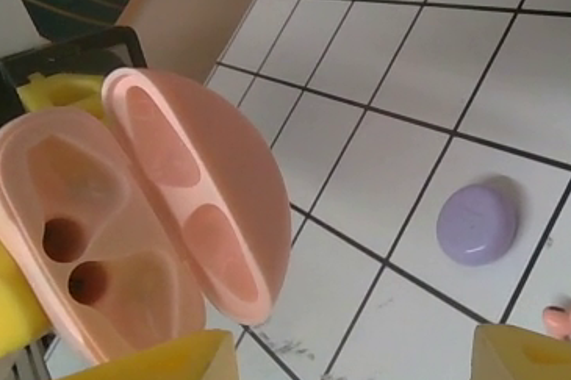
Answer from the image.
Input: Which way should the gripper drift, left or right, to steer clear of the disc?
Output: Left.
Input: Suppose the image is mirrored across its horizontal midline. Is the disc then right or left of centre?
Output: Right.
